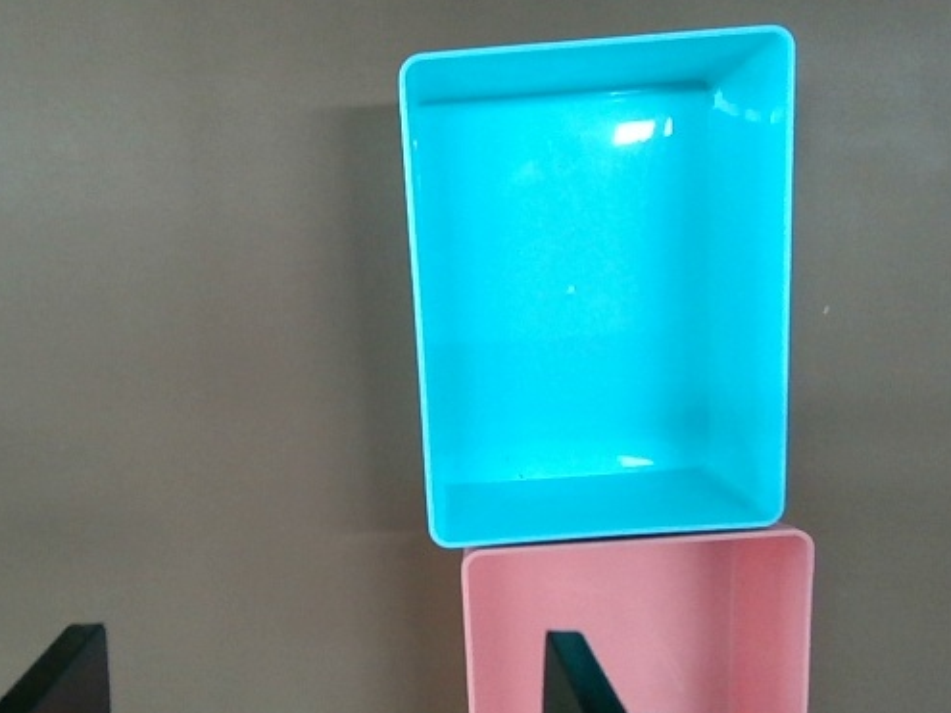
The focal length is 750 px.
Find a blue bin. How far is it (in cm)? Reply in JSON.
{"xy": [600, 181], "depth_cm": 56.3}
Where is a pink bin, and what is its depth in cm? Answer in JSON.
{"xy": [694, 623], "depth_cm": 60.9}
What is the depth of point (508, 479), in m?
0.60
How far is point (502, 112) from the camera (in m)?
0.56
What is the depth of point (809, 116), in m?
0.55
